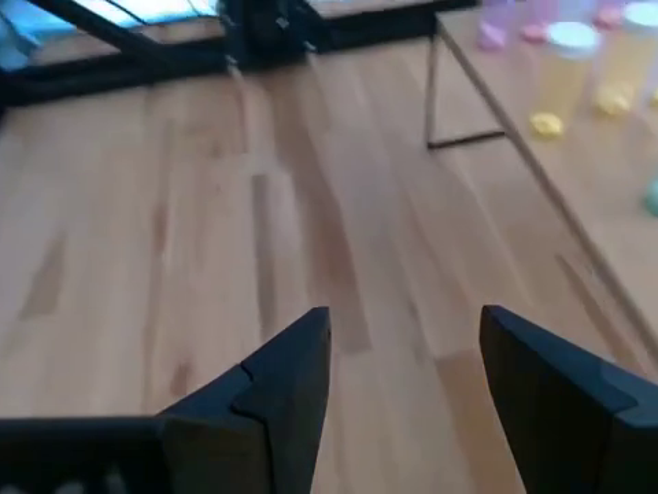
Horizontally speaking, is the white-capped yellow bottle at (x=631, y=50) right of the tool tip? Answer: Yep.
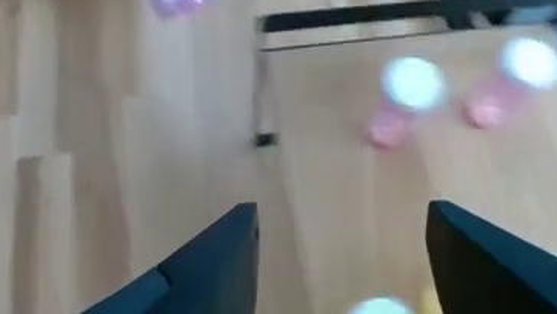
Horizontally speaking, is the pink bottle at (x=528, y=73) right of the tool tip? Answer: Yep.
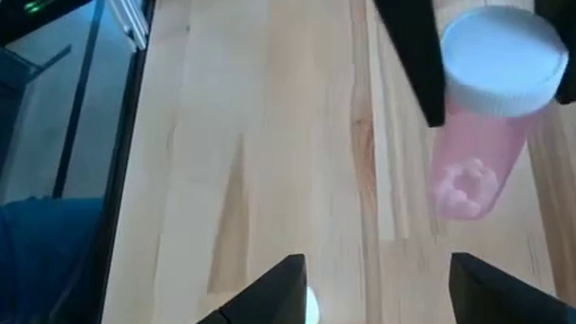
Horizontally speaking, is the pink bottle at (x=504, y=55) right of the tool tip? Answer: Yep.
